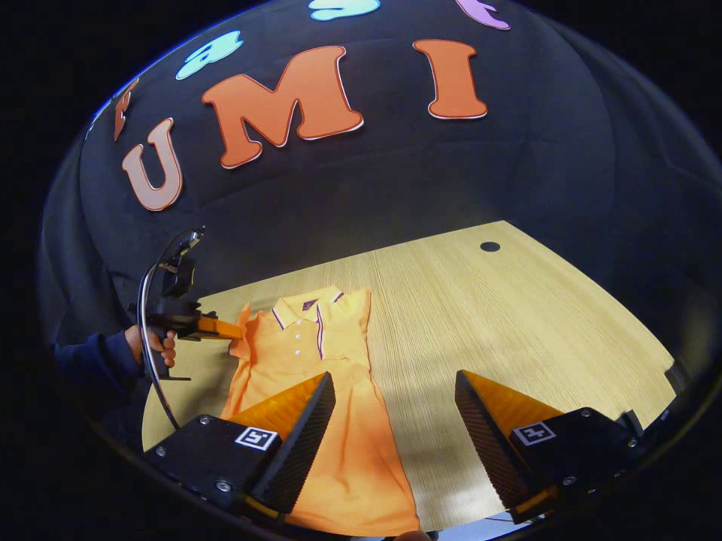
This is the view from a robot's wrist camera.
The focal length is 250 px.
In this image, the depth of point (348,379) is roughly three hundred twenty-five millimetres.
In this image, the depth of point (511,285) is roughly four hundred five millimetres.
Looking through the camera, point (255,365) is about three hundred eighty millimetres away.
